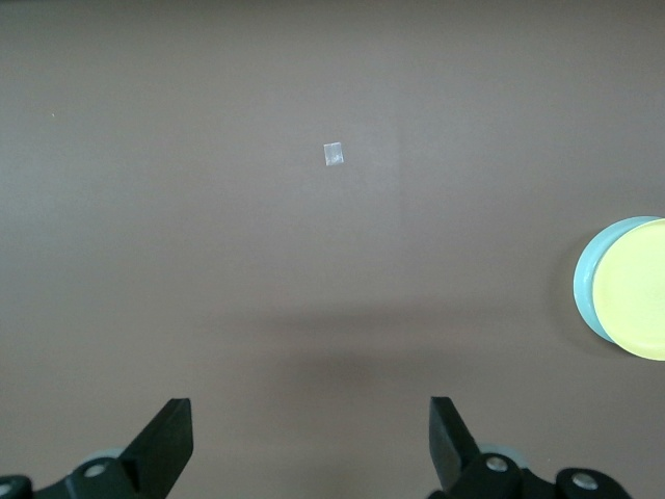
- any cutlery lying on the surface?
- No, none in view.
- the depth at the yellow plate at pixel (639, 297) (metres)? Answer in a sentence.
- The camera is separated from the yellow plate at pixel (639, 297) by 0.515 metres.
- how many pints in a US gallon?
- There are 8 pints in a US gallon.
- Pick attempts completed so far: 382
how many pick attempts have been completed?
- 382 pick attempts have been completed so far.
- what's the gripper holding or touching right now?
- Nothing, the jaws are open and empty.
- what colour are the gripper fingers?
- Black.
